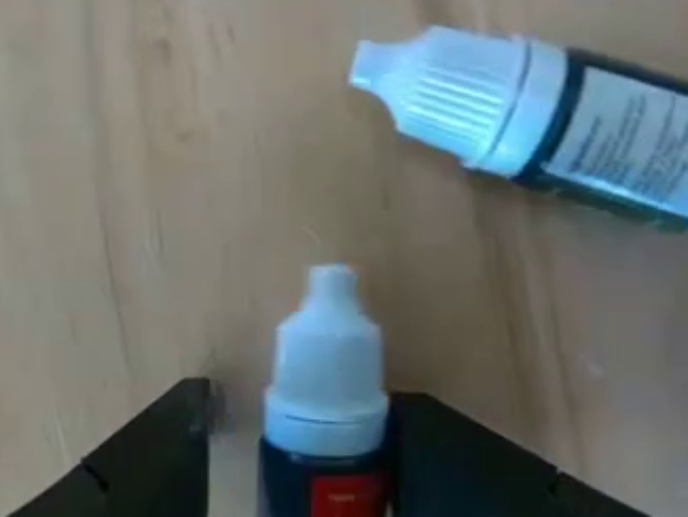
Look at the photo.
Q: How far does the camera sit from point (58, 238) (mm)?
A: About 97 millimeters.
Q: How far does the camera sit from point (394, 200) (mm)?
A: About 100 millimeters.
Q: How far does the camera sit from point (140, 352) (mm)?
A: About 100 millimeters.
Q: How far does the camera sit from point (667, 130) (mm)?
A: About 86 millimeters.
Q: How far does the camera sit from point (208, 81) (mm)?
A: About 97 millimeters.
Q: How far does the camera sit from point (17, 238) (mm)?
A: About 97 millimeters.
